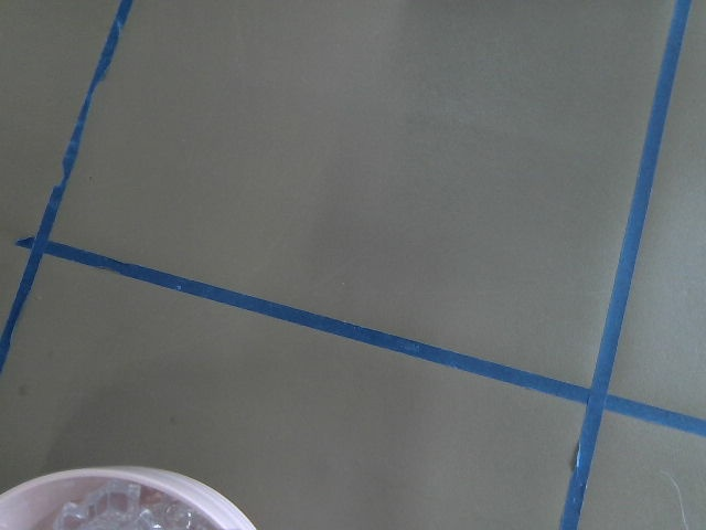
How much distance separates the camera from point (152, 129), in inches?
Point (152, 129) lies at roughly 14.8 inches from the camera.
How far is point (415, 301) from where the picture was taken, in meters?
Measured from the camera, point (415, 301) is 0.341 meters away.
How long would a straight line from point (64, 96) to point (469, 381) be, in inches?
A straight line from point (64, 96) to point (469, 381) would be 14.3 inches long.
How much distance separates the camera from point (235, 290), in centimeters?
From the lens, point (235, 290) is about 35.4 centimeters away.
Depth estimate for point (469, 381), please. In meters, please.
The camera sees point (469, 381) at a depth of 0.331 meters.
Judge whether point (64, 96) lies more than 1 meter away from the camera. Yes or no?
no
